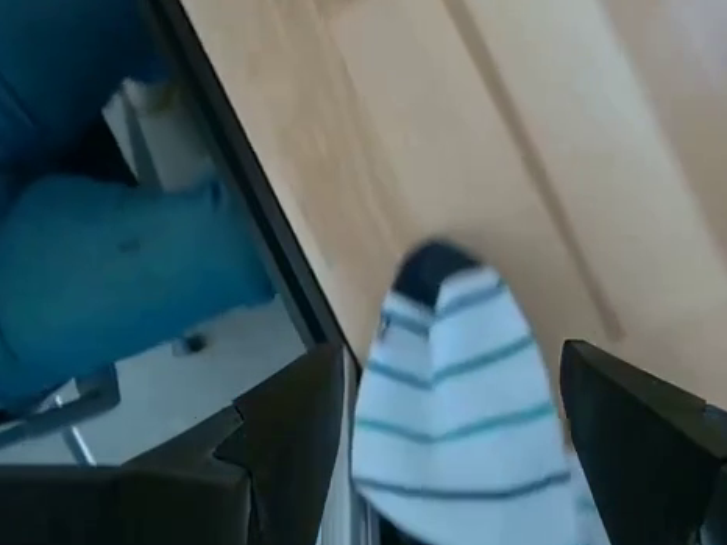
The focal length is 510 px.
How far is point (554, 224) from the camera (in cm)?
18.2
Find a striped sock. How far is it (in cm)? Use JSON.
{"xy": [462, 403], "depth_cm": 16.4}
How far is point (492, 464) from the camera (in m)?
0.157
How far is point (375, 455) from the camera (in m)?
0.179
